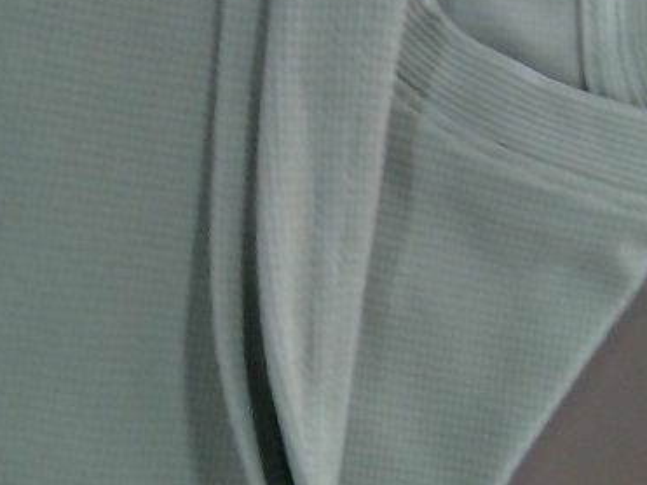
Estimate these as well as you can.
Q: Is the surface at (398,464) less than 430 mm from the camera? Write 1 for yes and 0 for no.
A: 1
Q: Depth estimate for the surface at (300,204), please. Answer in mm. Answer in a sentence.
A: The distance between the camera and the surface at (300,204) comes out to 183 mm.
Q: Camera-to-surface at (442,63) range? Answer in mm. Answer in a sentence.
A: The distance between the camera and the surface at (442,63) comes out to 186 mm.
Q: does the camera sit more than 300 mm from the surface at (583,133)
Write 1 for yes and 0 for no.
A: 0
